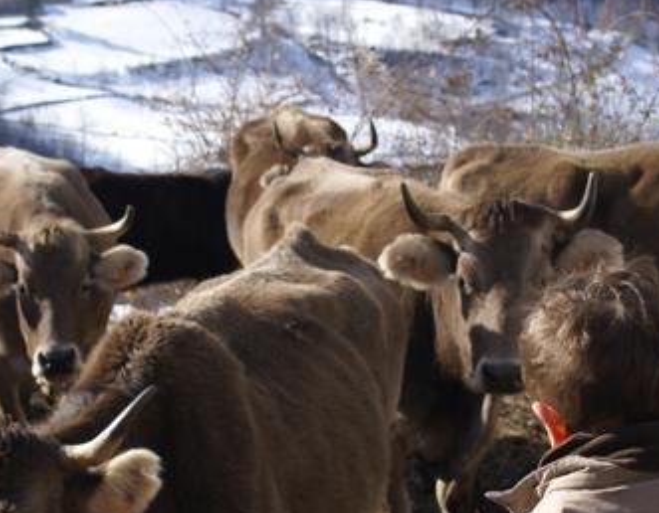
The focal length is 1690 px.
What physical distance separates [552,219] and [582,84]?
629 cm

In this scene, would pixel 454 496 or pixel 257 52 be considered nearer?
pixel 454 496

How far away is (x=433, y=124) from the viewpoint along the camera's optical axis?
16142 mm

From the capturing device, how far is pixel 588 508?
2.77 metres

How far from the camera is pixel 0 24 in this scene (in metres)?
78.8

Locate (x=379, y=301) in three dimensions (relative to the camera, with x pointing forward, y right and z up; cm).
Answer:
(760, 22, -20)

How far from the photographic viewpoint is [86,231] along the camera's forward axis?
31.7 feet

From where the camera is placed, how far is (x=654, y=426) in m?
2.83

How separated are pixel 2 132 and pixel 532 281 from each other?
3454 cm

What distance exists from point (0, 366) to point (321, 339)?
136 inches

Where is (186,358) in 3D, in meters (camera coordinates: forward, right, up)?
(5.60, -0.47, -0.34)

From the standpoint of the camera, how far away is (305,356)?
6.47 meters

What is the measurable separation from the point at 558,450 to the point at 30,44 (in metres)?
70.8

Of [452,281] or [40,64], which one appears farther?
[40,64]

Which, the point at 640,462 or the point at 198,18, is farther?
the point at 198,18

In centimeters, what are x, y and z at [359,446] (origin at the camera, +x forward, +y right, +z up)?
(647, 11, -73)

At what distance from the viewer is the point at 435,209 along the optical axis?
8.83 meters

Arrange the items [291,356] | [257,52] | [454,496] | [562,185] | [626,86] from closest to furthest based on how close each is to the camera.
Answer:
1. [291,356]
2. [454,496]
3. [562,185]
4. [626,86]
5. [257,52]

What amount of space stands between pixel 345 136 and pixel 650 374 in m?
10.8

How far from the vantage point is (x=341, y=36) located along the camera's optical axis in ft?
123

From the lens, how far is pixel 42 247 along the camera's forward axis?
30.4 ft

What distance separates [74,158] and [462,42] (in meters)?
24.5

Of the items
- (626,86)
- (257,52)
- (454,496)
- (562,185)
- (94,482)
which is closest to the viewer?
(94,482)
